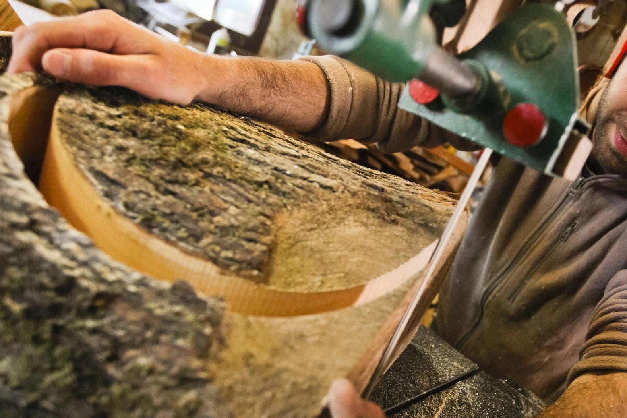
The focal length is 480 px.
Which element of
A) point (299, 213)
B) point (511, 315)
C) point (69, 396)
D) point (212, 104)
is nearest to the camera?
point (69, 396)

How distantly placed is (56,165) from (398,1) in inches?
26.7

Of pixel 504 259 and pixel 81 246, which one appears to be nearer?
pixel 81 246

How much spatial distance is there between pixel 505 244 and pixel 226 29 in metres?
3.50

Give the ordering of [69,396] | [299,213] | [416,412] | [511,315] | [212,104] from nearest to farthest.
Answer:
[69,396], [299,213], [416,412], [212,104], [511,315]

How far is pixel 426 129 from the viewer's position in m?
2.10

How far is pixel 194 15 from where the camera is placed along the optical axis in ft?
14.6

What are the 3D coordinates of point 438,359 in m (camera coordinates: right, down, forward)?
(0.43, 0.51, 1.54)

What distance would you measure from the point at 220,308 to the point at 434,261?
0.45 meters

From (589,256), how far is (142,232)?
5.32ft

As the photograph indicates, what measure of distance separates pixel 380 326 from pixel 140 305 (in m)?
0.36

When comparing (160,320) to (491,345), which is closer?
(160,320)

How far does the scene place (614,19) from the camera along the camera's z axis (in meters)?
0.87

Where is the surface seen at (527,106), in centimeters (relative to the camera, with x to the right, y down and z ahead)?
(32, -15, 69)

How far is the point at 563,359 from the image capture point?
1888mm

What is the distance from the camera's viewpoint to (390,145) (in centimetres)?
211

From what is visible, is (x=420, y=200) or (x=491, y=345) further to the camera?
(x=491, y=345)

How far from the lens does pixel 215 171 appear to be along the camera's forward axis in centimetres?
104

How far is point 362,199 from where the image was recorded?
3.94 ft

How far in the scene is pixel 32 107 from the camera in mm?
1033

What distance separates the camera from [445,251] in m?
1.16

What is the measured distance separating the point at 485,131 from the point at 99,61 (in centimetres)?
82

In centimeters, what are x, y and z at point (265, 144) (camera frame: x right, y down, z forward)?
(-12, -16, 131)
